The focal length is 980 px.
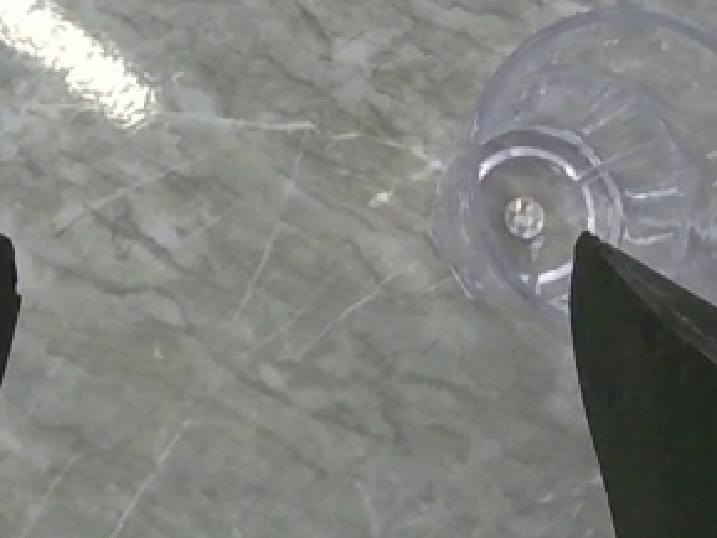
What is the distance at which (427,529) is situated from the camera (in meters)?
0.32

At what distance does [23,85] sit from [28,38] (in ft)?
0.05

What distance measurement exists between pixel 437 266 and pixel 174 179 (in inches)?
3.53

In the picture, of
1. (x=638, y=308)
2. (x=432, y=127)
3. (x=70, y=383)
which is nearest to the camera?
(x=638, y=308)

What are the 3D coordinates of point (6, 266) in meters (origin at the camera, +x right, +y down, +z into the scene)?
(-0.053, 0.000, 0.146)

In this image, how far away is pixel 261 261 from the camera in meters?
0.32

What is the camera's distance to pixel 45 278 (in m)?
0.30

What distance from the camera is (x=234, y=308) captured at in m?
0.31

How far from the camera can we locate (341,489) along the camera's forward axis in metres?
0.31

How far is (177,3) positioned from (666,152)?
17.3cm

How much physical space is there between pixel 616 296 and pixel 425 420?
0.646 feet

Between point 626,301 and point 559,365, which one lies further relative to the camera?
point 559,365

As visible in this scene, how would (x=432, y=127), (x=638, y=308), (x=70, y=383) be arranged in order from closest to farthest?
1. (x=638, y=308)
2. (x=70, y=383)
3. (x=432, y=127)

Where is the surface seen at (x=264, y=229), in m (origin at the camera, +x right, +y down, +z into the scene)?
(-0.031, -0.013, 0.315)

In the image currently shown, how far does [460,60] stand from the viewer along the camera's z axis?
32.8 cm

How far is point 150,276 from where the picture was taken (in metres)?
0.31

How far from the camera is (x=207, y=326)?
0.31m

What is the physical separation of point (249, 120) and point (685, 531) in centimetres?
23.4

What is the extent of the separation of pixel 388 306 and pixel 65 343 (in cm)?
10.2

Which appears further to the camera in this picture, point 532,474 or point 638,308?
point 532,474

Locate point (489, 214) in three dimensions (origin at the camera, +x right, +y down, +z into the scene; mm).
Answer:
(43, -18, 325)

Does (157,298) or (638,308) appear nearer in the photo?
(638,308)

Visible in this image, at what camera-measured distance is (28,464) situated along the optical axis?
0.30 meters
